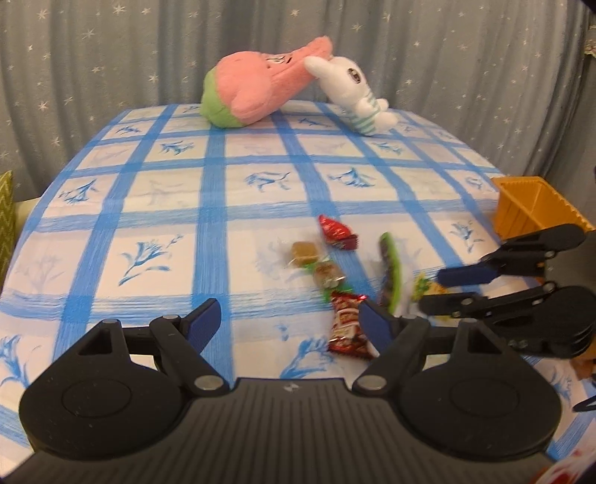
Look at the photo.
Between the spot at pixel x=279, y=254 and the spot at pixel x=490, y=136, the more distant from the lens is the spot at pixel x=490, y=136.
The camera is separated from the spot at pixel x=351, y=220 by 28.4 cm.
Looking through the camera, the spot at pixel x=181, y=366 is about 6.6 cm away.
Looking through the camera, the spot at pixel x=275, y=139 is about 41.9 cm away.
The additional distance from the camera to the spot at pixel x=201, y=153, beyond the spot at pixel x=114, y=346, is 29.4 cm.
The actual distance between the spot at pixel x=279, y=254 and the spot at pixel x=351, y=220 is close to 9.0 cm.
